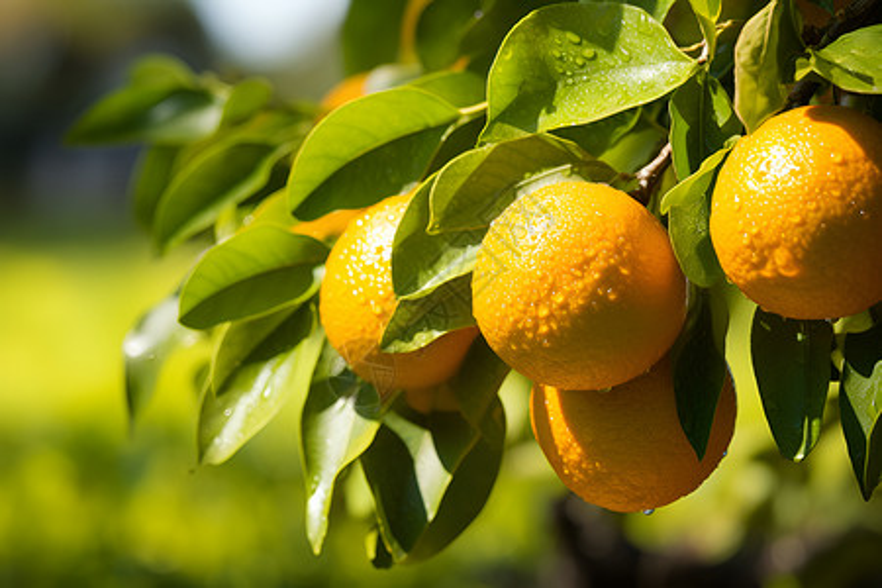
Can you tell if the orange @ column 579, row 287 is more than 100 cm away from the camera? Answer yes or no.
No
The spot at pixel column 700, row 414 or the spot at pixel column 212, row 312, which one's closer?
spot at pixel column 700, row 414
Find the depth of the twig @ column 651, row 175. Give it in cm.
59.0
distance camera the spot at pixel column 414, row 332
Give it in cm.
58.6
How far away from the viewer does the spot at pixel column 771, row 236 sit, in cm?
52.7
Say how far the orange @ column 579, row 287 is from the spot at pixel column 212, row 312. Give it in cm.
17.5
